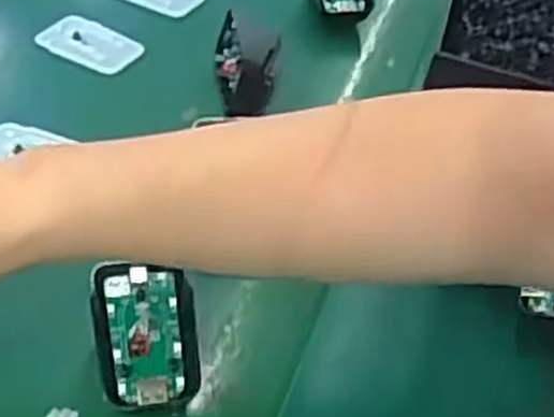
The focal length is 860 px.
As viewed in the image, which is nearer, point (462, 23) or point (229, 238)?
point (229, 238)

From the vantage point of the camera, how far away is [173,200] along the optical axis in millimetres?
307

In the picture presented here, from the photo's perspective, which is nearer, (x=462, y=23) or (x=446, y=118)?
(x=446, y=118)

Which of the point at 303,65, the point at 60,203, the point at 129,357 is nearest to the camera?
the point at 60,203

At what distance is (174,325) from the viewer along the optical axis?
384 mm

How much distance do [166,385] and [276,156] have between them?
12.2cm

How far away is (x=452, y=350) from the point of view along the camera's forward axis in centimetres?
41.2

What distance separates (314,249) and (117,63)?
1.011 ft

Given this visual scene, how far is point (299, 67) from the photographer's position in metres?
0.619

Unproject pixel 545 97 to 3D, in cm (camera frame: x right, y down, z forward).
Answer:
(9.9, -4.1, 32.4)

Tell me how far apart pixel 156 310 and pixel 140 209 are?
94mm

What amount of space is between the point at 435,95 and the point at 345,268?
0.073m

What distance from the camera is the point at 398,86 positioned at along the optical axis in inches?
26.97

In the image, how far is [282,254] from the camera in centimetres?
32.0

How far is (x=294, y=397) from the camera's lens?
403mm

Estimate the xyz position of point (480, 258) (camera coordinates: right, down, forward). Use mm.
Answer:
(74, 18, 319)

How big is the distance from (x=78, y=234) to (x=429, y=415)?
0.625 ft

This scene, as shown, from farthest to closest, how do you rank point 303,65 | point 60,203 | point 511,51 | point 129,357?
point 303,65
point 511,51
point 129,357
point 60,203

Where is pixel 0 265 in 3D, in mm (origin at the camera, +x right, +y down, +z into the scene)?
(-99, 21, 304)

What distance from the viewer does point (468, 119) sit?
1.037ft

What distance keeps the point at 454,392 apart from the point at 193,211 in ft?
0.557

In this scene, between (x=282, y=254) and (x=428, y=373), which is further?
(x=428, y=373)

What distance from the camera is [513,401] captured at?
15.69 inches
